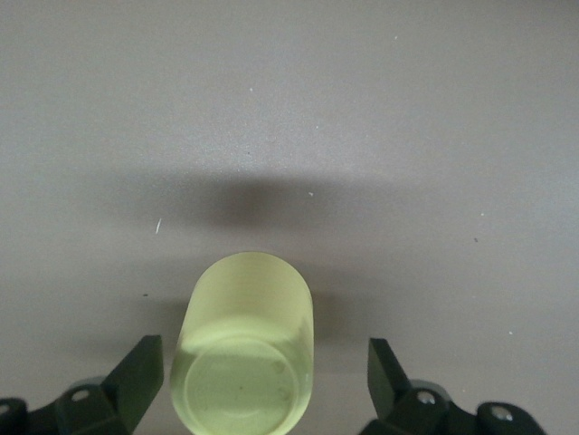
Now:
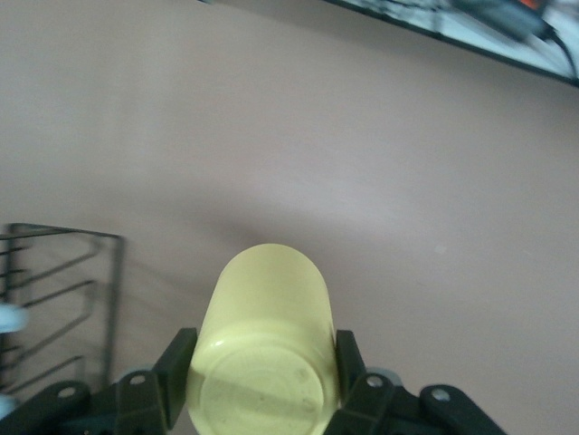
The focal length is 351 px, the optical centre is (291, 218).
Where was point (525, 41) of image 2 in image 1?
out of view
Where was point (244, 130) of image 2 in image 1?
out of view
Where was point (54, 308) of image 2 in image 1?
out of view
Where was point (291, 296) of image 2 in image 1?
moved
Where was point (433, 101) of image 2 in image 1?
out of view
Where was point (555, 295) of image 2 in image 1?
[380, 264]
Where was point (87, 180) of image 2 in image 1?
out of view
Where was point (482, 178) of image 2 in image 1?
[203, 88]
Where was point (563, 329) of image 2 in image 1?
[404, 315]
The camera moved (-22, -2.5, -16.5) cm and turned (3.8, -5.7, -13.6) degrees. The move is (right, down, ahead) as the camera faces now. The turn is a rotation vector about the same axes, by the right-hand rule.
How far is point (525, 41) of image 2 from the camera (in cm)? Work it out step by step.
In image 1: out of view, so can't triangulate
Estimated depth ≈ 36.0 cm
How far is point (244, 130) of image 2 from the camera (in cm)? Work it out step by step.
In image 1: out of view, so can't triangulate
Estimated depth ≈ 38.6 cm
